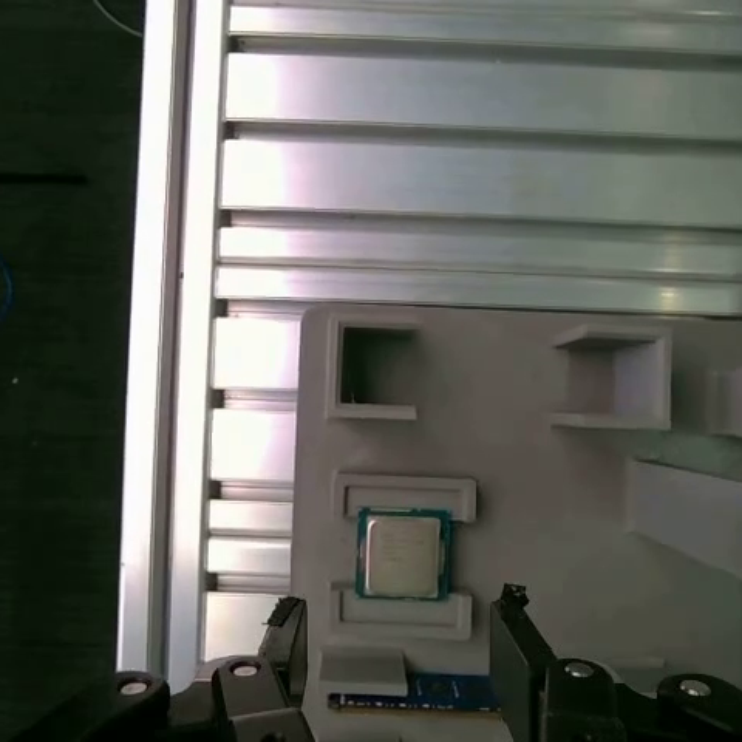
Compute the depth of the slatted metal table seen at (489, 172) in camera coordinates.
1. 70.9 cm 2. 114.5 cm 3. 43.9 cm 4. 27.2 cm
4. 27.2 cm
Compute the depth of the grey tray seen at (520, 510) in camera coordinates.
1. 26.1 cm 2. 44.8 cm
1. 26.1 cm
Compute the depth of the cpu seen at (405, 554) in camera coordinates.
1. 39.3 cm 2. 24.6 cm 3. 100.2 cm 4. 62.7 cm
2. 24.6 cm
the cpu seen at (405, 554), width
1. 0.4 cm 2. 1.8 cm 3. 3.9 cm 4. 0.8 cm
3. 3.9 cm
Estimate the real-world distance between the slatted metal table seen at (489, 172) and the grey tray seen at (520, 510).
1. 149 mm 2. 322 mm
1. 149 mm
